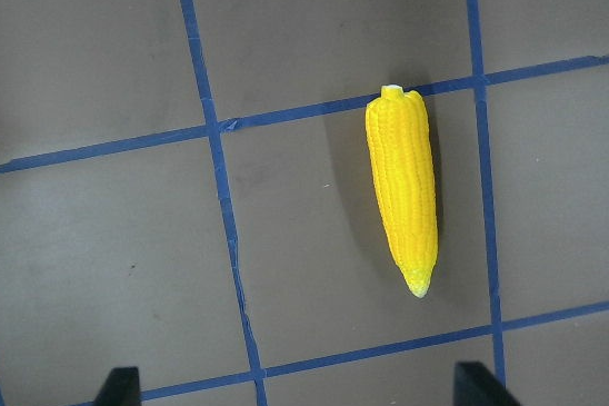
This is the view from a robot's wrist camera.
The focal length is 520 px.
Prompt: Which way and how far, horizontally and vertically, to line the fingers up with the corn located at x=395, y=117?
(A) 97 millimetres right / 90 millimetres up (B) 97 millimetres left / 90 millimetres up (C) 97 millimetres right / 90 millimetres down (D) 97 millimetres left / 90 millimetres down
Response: (A)

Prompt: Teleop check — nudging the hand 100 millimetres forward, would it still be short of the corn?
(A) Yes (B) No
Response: (A)

